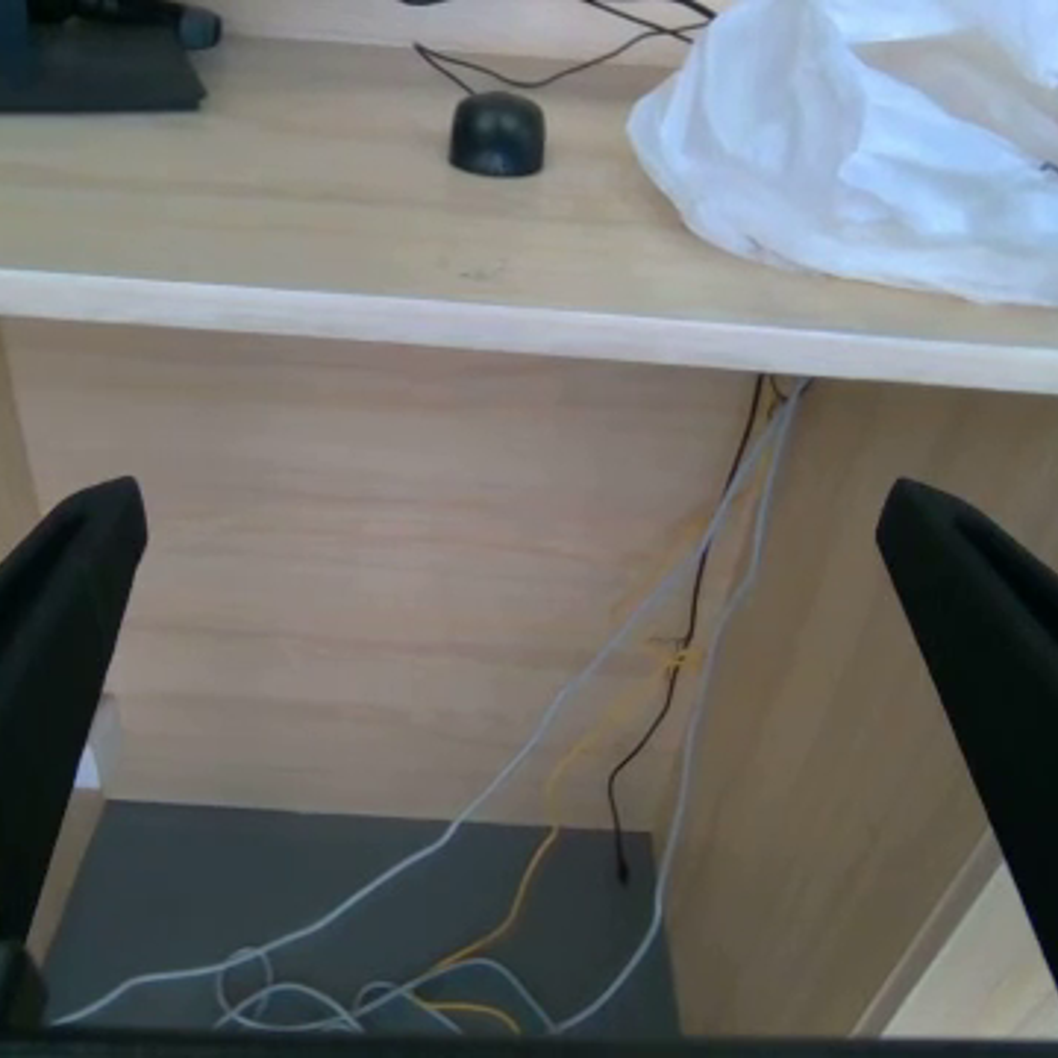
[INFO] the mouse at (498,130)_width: 50 mm
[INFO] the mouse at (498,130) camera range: 519 mm
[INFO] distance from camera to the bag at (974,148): 347 mm
